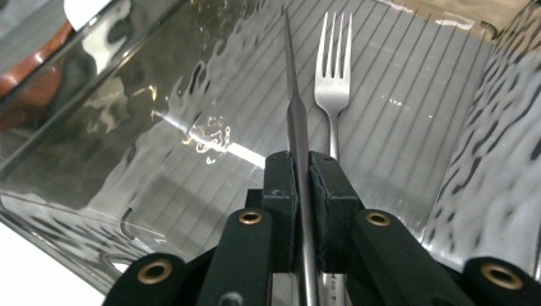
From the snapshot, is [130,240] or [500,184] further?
[130,240]

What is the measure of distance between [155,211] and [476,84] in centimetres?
22.2

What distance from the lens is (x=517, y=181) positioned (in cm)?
10.1

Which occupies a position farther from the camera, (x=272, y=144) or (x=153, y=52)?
(x=272, y=144)

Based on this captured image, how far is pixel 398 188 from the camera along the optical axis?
160 millimetres

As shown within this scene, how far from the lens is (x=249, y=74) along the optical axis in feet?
0.629

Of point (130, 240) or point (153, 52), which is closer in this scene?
point (153, 52)

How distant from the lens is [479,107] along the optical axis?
0.168 m

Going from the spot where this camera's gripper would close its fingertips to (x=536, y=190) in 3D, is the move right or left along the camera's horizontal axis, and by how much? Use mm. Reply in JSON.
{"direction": "right", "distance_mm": 79}

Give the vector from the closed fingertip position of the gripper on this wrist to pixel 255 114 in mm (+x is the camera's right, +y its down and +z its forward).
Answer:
(-18, -32, 67)

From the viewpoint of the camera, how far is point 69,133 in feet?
0.338

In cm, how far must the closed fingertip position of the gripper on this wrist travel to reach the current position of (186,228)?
7.8

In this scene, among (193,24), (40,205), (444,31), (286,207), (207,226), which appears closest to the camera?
(286,207)

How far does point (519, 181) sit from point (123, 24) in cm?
17.4

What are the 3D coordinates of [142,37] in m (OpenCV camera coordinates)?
(-0.065, -0.058, 0.139)

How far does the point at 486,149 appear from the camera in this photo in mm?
134

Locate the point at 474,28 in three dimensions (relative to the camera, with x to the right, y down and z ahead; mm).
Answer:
(150, -92, 202)

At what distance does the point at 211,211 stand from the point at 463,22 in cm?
22.4

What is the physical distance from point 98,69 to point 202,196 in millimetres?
82

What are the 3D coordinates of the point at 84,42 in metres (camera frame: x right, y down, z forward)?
(-0.077, -0.046, 0.114)

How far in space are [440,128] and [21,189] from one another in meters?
0.211

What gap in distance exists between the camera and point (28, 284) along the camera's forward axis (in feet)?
0.477

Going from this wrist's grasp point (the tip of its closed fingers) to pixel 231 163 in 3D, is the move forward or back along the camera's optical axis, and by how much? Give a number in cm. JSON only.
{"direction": "forward", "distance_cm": 5.5}

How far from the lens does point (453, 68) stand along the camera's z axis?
191 mm

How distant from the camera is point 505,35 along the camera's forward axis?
0.188 metres

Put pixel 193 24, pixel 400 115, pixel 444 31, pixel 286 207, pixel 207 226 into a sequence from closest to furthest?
pixel 286 207 < pixel 193 24 < pixel 207 226 < pixel 400 115 < pixel 444 31

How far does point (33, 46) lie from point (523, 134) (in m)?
0.307
